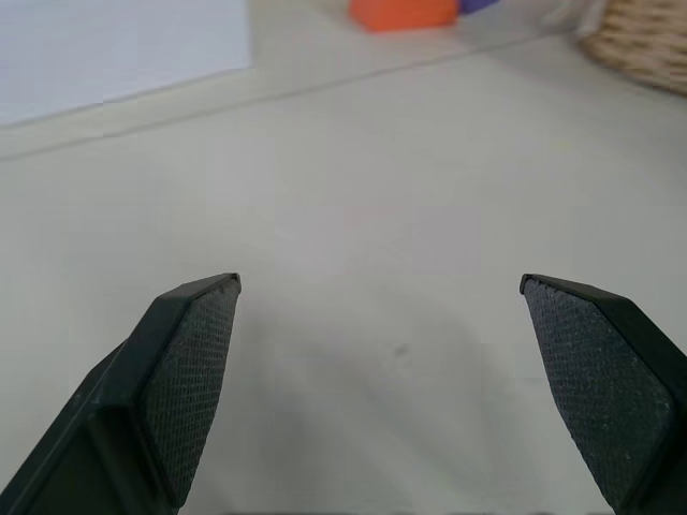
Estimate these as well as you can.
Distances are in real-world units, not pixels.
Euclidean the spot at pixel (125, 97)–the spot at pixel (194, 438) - 251mm.
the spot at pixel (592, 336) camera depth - 74mm.
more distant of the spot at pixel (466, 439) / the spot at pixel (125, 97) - The spot at pixel (125, 97).
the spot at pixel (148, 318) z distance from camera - 72mm.
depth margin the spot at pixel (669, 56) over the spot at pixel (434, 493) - 194mm.
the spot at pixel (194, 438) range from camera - 74mm.
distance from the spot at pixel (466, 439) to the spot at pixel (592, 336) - 60mm.
